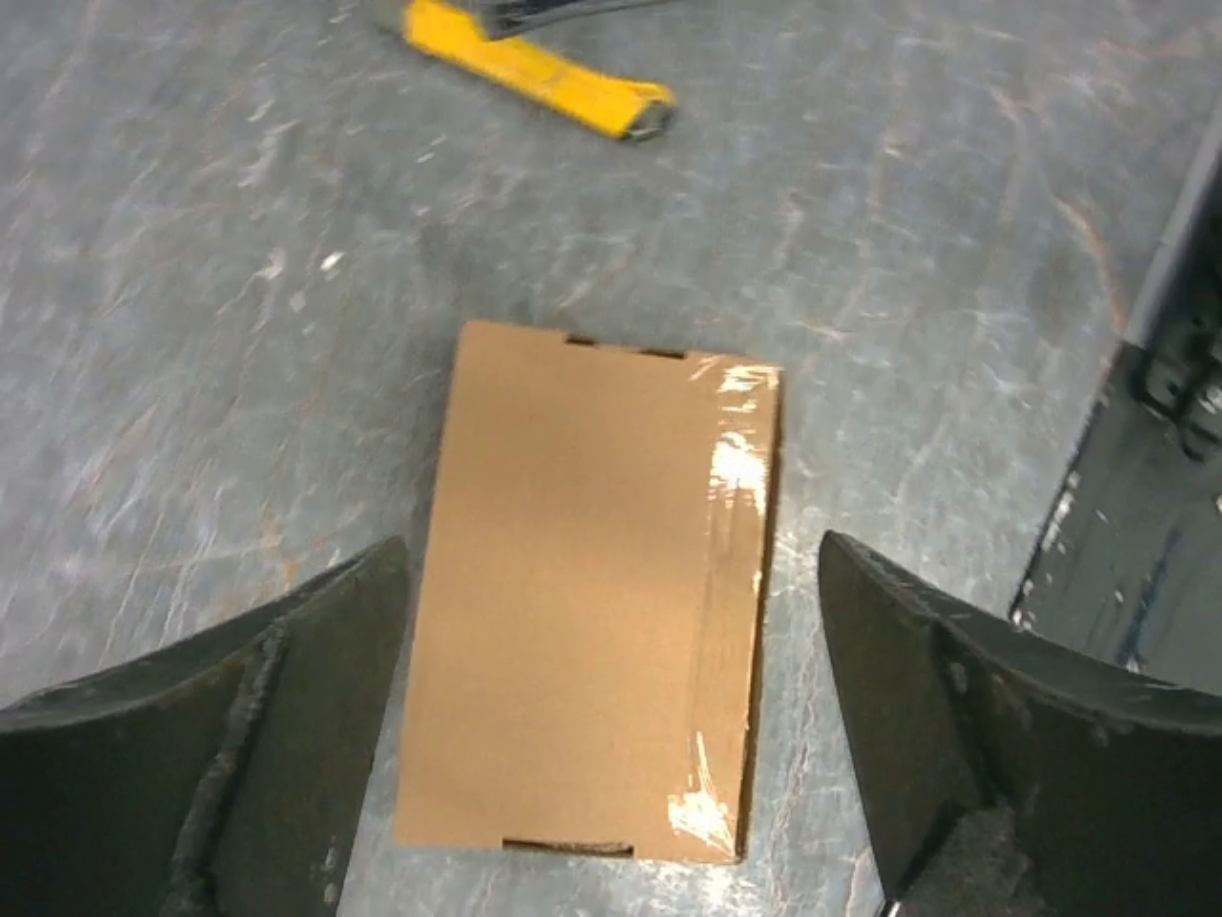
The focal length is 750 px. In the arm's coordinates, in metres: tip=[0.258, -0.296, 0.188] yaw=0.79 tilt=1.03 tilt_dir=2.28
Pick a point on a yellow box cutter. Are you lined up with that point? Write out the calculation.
Yellow box cutter: at (625, 109)
Where the gripper would land if lowered straight down: (569, 570)
Error right in the picture ≈ 0.026 m
Error up in the picture ≈ 0.211 m
Picture right, in the arm's axes = (cos(yaw), sin(yaw)) = (cos(0.79), sin(0.79)) = (0.704, 0.710)
Picture up, in the arm's axes = (-sin(yaw), cos(yaw)) = (-0.710, 0.704)
Move = error right × picture right + error up × picture up = 0.026 × (0.704, 0.710) + 0.211 × (-0.710, 0.704) = (-0.132, 0.167) m
New position = tip + move = (0.258, -0.296) + (-0.132, 0.167) = (0.126, -0.129) m
Length of the move = √((-0.132)² + 0.167²) = 0.213 m
Lined up (within 0.02 m)? 0.213 ≥ 0.02, so no
